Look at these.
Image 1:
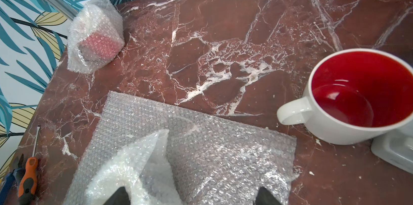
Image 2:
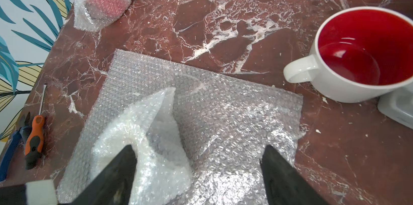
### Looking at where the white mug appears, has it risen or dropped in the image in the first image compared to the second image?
dropped

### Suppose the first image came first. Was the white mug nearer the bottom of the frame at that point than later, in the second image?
yes

